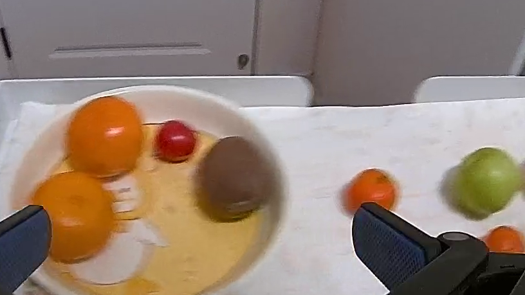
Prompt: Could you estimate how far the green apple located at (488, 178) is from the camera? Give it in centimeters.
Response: 30.8

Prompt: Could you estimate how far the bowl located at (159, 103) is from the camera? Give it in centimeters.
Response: 39.3

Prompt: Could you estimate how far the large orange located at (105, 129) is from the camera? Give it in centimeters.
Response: 33.3

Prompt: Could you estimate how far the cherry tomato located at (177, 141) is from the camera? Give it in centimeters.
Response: 35.8

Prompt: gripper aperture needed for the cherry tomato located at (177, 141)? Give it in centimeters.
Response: 3.1

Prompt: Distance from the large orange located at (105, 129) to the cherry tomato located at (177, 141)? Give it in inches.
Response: 2.2

